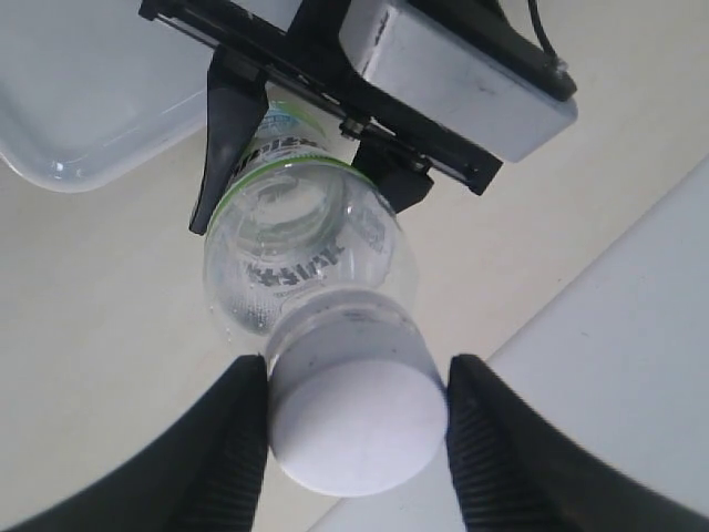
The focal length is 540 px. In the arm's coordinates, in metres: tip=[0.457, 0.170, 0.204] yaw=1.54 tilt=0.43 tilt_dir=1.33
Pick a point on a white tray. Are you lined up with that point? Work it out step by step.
White tray: at (102, 83)
Spot straight below the gripper: (182, 138)
Gap right in the picture ~ -0.036 m
Gap up in the picture ~ 0.032 m
Picture right, in the arm's axes = (cos(yaw), sin(yaw)) = (cos(1.54), sin(1.54)) = (0.031, 1.000)
Picture up, in the arm's axes = (-sin(yaw), cos(yaw)) = (-1.000, 0.031)
Move = gap right * picture right + gap up * picture up = -0.036 * (0.031, 1.000) + 0.032 * (-1.000, 0.031) = (-0.033, -0.035) m
New position = tip + move = (0.457, 0.170) + (-0.033, -0.035) = (0.424, 0.135) m
Distance to move = sqrt((-0.033)**2 + (-0.035)**2) = 0.048 m
Lined up (within 0.02 m)? 0.048 >= 0.02, so no
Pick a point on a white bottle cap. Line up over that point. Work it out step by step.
White bottle cap: at (340, 365)
Spot straight below the gripper: (182, 138)
Gap right in the picture ~ -0.010 m, after correcting for the viewing angle (in raw pixels, the point is right of the landing spot)
Gap up in the picture ~ 0.020 m, after correcting for the viewing angle (in raw pixels, the point is below the landing spot)
Picture right, in the arm's axes = (cos(yaw), sin(yaw)) = (cos(1.54), sin(1.54)) = (0.031, 1.000)
Picture up, in the arm's axes = (-sin(yaw), cos(yaw)) = (-1.000, 0.031)
Move = gap right * picture right + gap up * picture up = -0.010 * (0.031, 1.000) + 0.020 * (-1.000, 0.031) = (-0.020, -0.009) m
New position = tip + move = (0.457, 0.170) + (-0.020, -0.009) = (0.437, 0.161) m
Distance to move = sqrt((-0.020)**2 + (-0.009)**2) = 0.022 m
Lined up before the move (within 0.02 m)? 0.022 >= 0.02, so no
